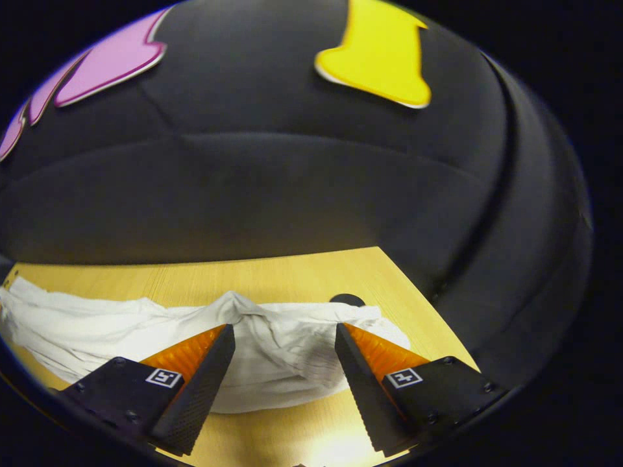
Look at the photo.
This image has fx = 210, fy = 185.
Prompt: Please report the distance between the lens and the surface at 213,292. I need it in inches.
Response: Estimated at 10.6 inches.

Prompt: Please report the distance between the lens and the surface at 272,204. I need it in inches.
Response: Estimated at 11.1 inches.

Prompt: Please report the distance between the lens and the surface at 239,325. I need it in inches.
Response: Estimated at 8.6 inches.

